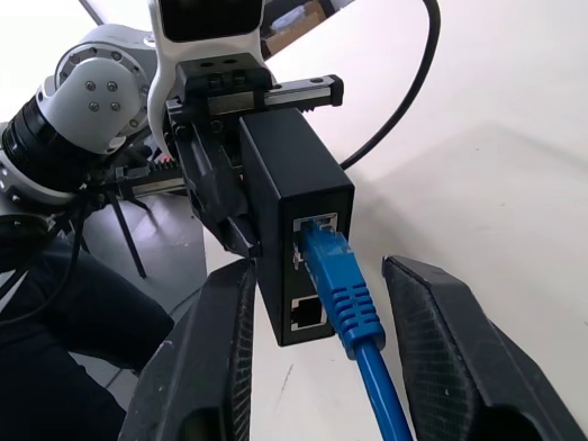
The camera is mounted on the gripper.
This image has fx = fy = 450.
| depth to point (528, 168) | 25.8 centimetres |
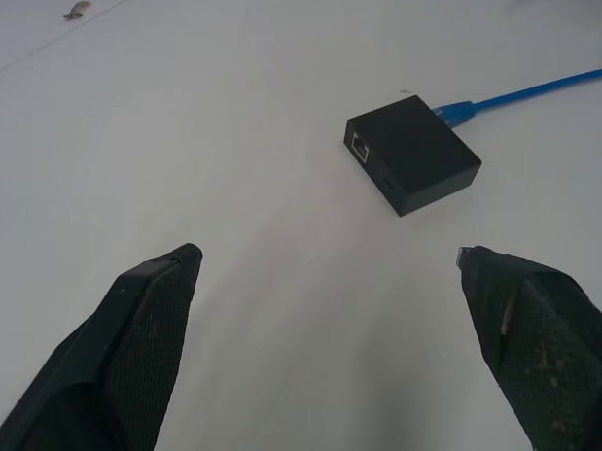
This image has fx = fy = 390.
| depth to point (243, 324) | 15.8 centimetres |
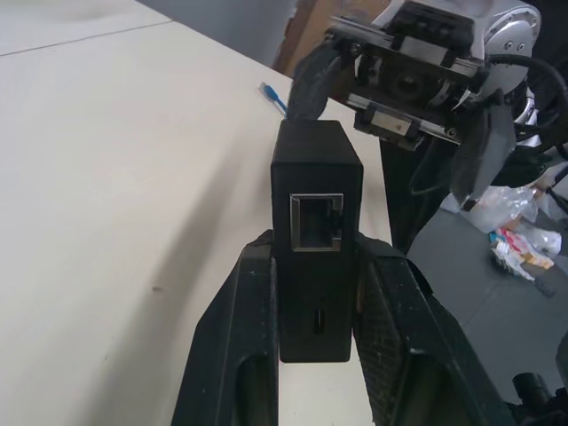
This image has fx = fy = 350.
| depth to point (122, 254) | 20.7 centimetres |
